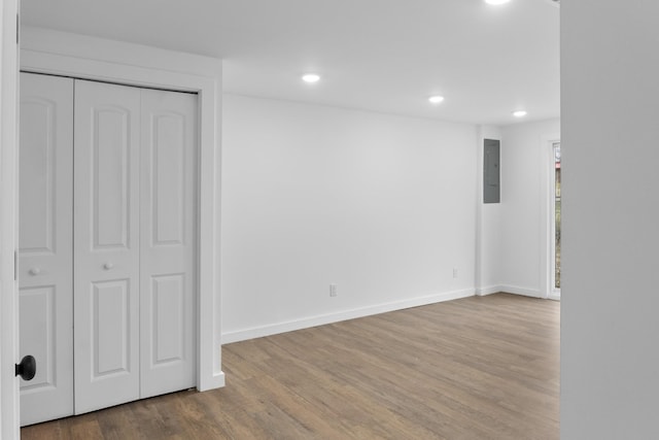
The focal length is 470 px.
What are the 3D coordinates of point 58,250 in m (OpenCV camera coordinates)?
(-1.69, 0.19, 2.90)

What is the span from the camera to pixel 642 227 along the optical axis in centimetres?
61

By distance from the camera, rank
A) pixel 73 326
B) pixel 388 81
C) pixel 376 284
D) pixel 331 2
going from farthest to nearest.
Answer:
pixel 376 284 → pixel 388 81 → pixel 73 326 → pixel 331 2

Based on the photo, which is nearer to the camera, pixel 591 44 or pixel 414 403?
pixel 591 44

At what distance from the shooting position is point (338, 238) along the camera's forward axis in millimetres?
5254

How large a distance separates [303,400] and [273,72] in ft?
8.22

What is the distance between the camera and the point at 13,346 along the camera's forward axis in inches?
38.6

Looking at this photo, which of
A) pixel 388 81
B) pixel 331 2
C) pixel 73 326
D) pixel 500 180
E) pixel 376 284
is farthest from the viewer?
pixel 500 180

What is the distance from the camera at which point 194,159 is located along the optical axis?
3.36 m

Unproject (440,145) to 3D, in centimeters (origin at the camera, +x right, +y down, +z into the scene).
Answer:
(146, -98, 617)

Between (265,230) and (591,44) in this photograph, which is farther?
(265,230)

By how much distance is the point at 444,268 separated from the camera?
20.6 feet

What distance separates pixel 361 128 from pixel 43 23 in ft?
11.1

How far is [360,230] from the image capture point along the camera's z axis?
17.9ft

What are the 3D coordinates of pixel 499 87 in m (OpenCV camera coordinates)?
(1.56, -1.22, 4.28)

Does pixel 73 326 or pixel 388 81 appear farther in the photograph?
pixel 388 81

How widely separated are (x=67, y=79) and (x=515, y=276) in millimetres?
5923

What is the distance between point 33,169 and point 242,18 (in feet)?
5.09

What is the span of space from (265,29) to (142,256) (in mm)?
1696

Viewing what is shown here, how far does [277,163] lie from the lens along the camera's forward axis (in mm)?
4781

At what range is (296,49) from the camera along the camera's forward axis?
3.23m

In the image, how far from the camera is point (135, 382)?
316 cm

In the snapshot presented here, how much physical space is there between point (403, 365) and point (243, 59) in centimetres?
272
